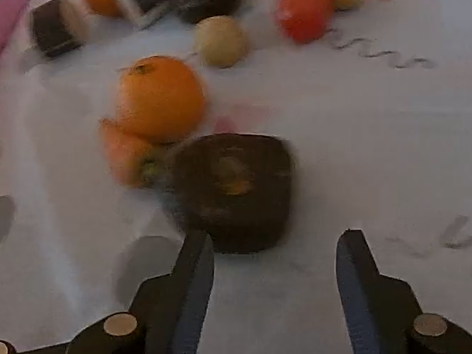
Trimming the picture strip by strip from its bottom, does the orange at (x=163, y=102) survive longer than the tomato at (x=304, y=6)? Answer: no
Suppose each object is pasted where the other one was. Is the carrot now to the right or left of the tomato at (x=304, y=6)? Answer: right
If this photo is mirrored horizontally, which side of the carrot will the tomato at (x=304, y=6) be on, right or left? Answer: left
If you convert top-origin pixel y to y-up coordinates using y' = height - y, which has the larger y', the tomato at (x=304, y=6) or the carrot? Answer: the tomato
